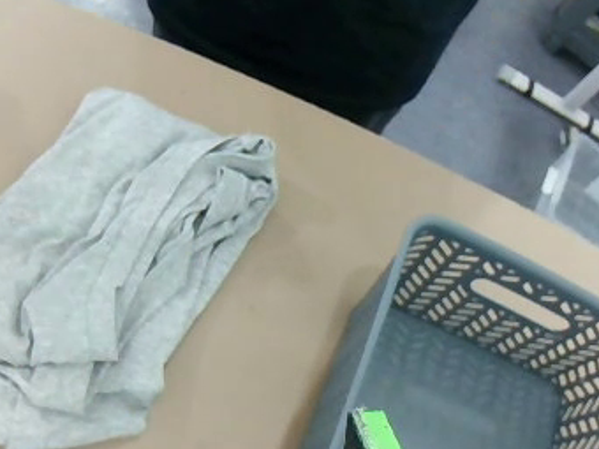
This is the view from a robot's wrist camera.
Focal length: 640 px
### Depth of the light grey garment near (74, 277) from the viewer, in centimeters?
Close to 41.7 cm.

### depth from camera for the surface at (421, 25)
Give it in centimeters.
It's about 60.8 cm away.

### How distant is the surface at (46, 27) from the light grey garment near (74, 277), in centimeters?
Around 27.2 cm.

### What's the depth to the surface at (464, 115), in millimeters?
1871 mm, roughly.

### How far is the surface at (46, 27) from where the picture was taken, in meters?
Depth: 0.551 m.

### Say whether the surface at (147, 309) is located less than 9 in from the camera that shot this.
Nope

